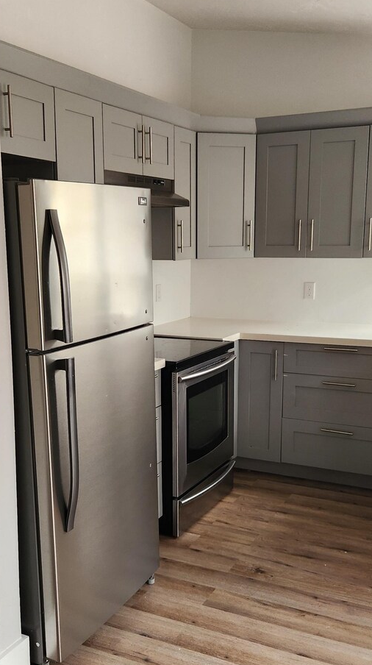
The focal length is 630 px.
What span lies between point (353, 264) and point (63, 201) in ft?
8.62

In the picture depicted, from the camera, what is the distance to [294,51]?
4.20m

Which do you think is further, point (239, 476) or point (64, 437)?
point (239, 476)

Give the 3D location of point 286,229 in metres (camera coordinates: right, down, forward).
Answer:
(0.64, -0.65, 4.08)

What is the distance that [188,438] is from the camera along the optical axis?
3229 mm

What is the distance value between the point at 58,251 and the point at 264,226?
2.36 m

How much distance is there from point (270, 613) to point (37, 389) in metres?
1.37

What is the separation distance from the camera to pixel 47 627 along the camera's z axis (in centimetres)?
217

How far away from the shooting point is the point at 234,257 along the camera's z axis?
13.6ft

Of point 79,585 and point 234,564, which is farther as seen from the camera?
point 234,564

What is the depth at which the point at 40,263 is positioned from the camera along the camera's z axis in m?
1.98

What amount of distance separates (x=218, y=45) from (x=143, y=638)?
146 inches

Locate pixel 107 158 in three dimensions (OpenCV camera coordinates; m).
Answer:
(-0.37, -0.83, 3.01)

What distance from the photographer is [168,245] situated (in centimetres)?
379

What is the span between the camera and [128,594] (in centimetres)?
258

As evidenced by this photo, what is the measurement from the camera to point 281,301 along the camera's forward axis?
444 centimetres

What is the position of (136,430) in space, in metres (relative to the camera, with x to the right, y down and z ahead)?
(-0.20, 0.40, 2.57)

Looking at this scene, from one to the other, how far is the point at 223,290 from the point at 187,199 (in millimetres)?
1008

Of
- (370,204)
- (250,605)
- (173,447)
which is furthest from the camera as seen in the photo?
(370,204)

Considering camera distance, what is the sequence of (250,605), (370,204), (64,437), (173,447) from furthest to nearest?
(370,204) → (173,447) → (250,605) → (64,437)

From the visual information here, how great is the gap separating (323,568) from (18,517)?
59.7 inches

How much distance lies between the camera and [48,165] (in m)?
2.66

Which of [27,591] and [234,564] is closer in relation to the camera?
[27,591]
